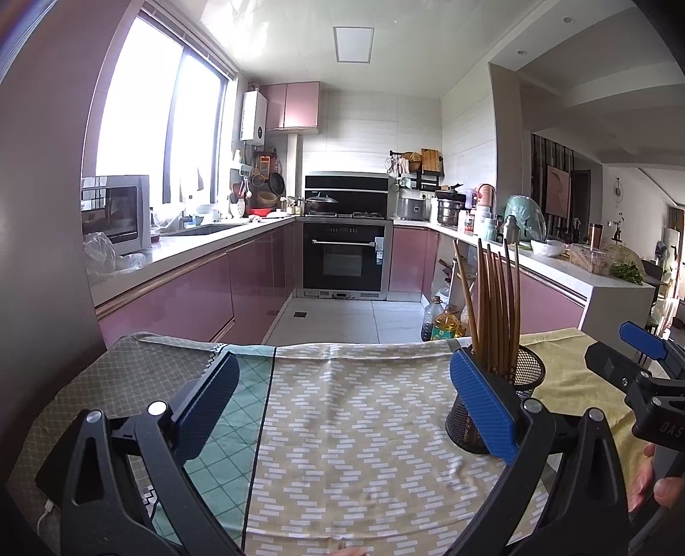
Question: Compared to the patterned cloth @ 355,428, does the holder @ 529,377 lie to the left or the right in this wrist-camera image?
Answer: right

Question: which way does the holder @ 529,377 need to move to get to the oven @ 347,257? left or right?
Answer: left

Question: depth check: moving the oven @ 347,257 to the patterned cloth @ 355,428, does it go closer to the camera or farther from it?
Answer: closer

Question: What is the depth of the holder @ 529,377 relative to the oven @ 347,257, as seen from the camera: closer or farther?
Answer: closer

